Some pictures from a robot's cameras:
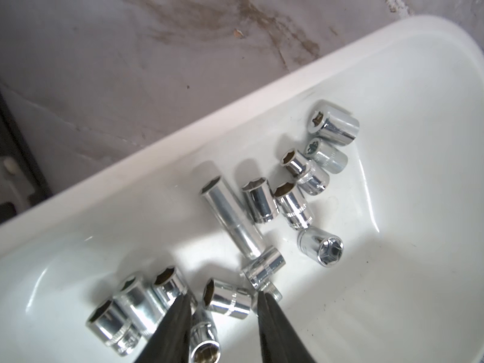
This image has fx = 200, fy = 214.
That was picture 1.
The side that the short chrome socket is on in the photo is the left.
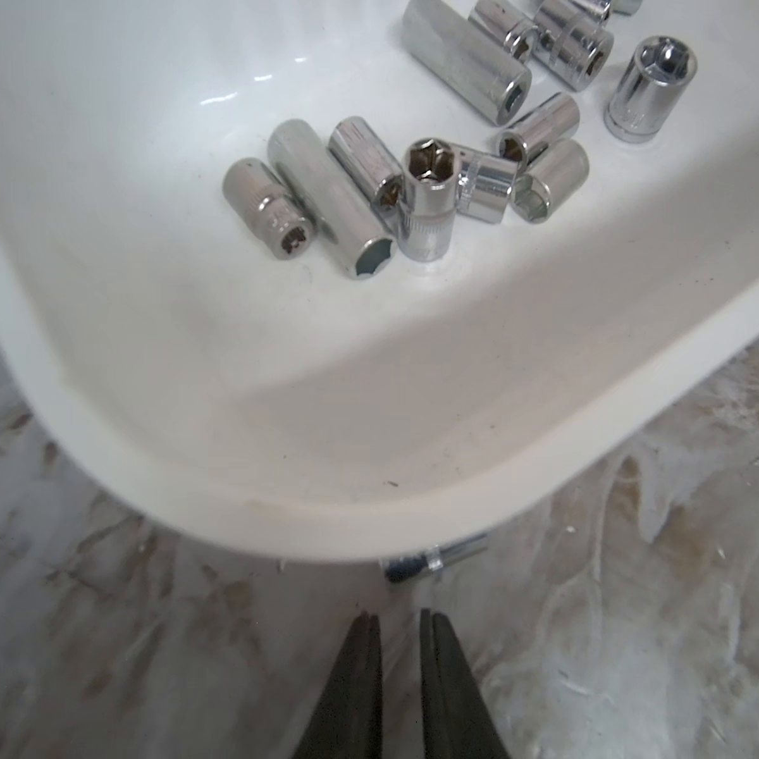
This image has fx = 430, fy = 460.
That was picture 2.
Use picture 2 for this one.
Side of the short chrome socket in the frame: left.
